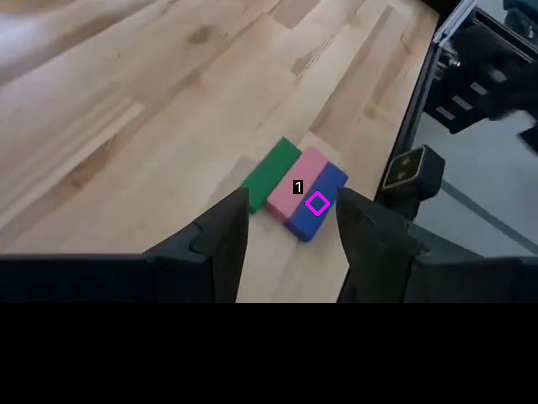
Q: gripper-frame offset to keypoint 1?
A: 31mm right, then 69mm down, then 118mm forward
